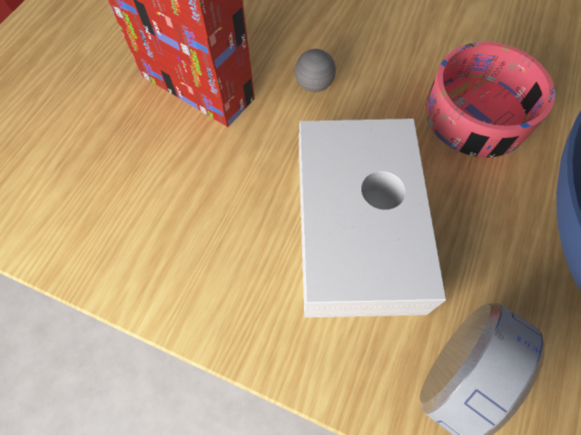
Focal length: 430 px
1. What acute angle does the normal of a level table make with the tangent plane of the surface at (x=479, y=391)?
59 deg
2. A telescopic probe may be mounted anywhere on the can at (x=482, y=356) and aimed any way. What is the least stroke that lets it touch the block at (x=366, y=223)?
2.1 cm
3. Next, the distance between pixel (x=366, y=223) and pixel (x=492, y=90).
22.3 cm
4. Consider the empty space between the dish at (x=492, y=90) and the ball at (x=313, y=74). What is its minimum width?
9.1 cm
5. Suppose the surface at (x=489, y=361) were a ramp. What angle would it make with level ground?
8 deg
